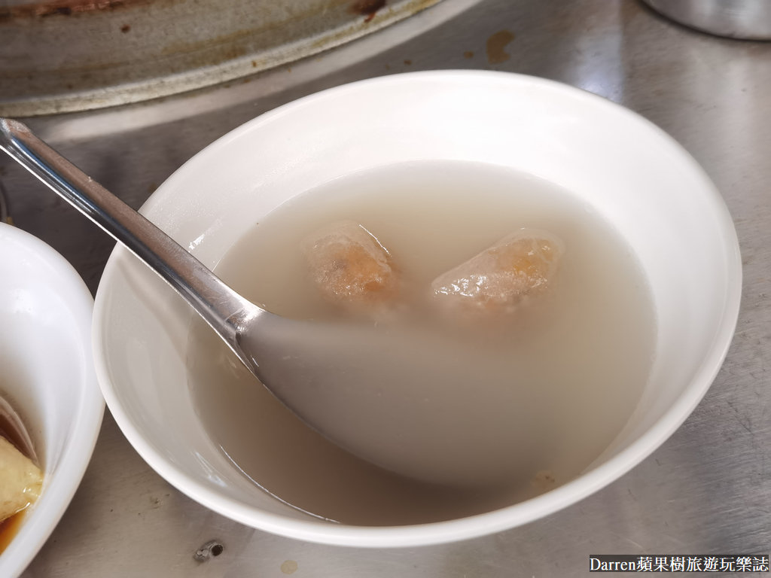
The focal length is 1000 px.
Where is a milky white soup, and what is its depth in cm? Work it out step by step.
Pixel: (531, 342)
Endpoints: (192, 384), (650, 303)
Size in pixels = √((650 − 192)² + (384 − 303)²) = 465 px
Physical size ≈ 11.3 cm
Distance from the camera = focal length × physical size / size in pixels = 1000 × 11.3 / 465 = 24.3 cm
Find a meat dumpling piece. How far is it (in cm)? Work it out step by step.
Pixel: (501, 274)
Endpoints: (437, 301), (562, 246)
Size in pixels = √((562 − 437)² + (301 − 246)²) = 137 px
Physical size ≈ 3.4 cm
Distance from the camera = focal length × physical size / size in pixels = 1000 × 3.4 / 137 = 24.8 cm
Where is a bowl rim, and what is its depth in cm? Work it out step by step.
Pixel: (482, 518)
Endpoints: (135, 445), (741, 269)
Size in pixels = √((741 − 135)² + (445 − 269)²) = 631 px
Physical size ≈ 11.6 cm
Distance from the camera = focal length × physical size / size in pixels = 1000 × 11.6 / 631 = 18.4 cm
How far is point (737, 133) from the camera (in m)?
0.277
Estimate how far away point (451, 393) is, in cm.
23.5
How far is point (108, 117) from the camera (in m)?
0.325
